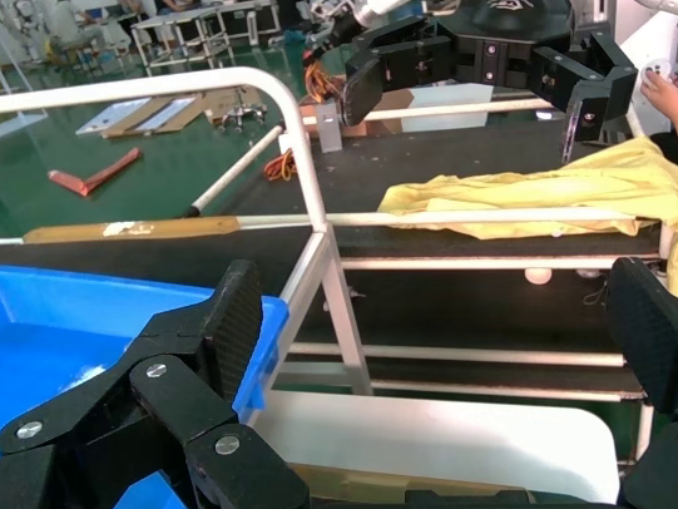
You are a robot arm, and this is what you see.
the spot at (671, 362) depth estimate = 11.3 cm.
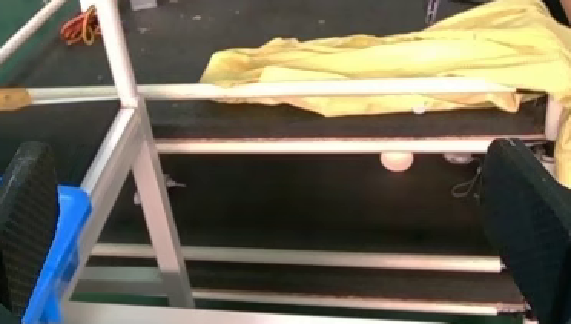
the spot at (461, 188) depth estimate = 155.4 cm.
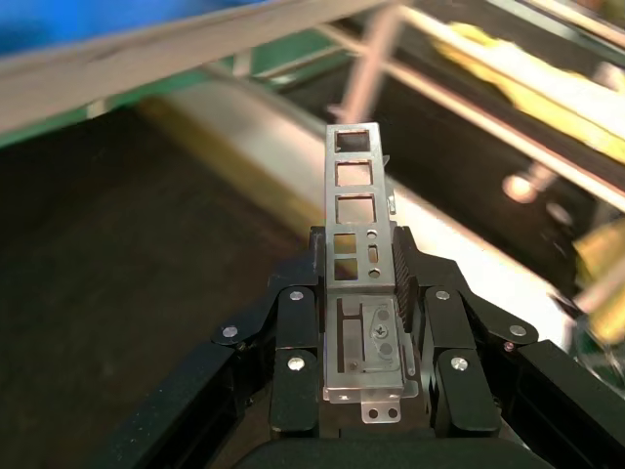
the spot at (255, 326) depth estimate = 11.0 cm.
